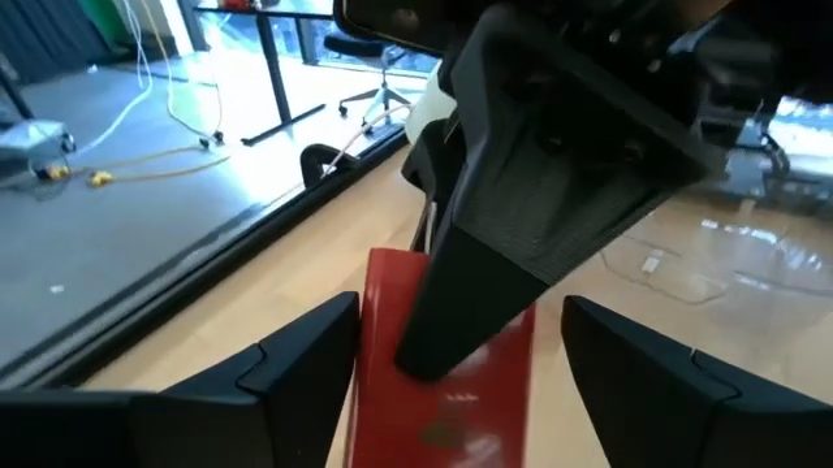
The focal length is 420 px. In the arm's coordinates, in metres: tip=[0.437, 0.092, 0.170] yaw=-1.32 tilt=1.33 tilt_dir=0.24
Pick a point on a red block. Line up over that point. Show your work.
Red block: pixel (449, 424)
Going straight down, the gripper lands at: (459, 311)
Offset right in the picture ≈ -0.003 m
Offset up in the picture ≈ -0.022 m
Picture right, in the arm's axes = (cos(yaw), sin(yaw)) = (cos(-1.32), sin(-1.32)) = (0.248, -0.969)
Picture up, in the arm's axes = (-sin(yaw), cos(yaw)) = (0.969, 0.248)
Move = offset right × picture right + offset up × picture up = -0.003 × (0.248, -0.969) + (-0.022) × (0.969, 0.248) = (-0.022, -0.003) m
Target = tip + move = (0.437, 0.092) + (-0.022, -0.003) = (0.415, 0.089) m
Length of the move = √((-0.022)² + (-0.003)²) = 0.022 m
Lined up to begin with (within 0.02 m)? 0.022 ≥ 0.02, so no
